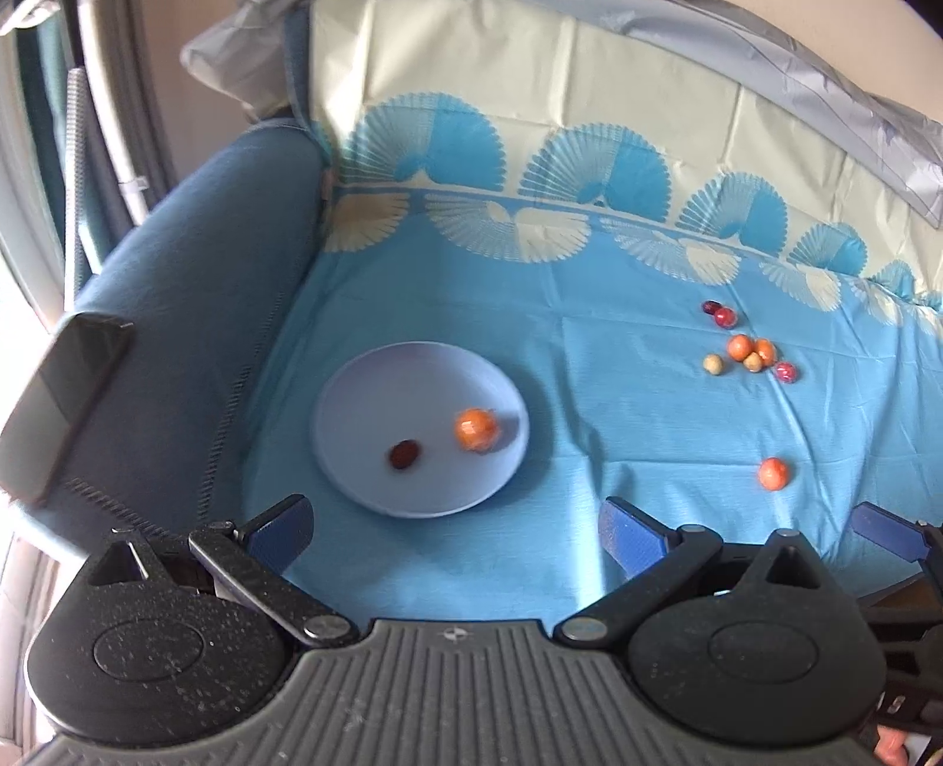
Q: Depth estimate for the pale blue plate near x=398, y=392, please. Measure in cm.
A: 43.5 centimetres
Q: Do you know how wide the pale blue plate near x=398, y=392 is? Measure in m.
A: 0.197 metres
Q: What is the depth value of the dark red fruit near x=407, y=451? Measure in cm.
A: 38.3 centimetres
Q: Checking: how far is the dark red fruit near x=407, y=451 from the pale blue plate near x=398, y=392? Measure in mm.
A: 75 millimetres
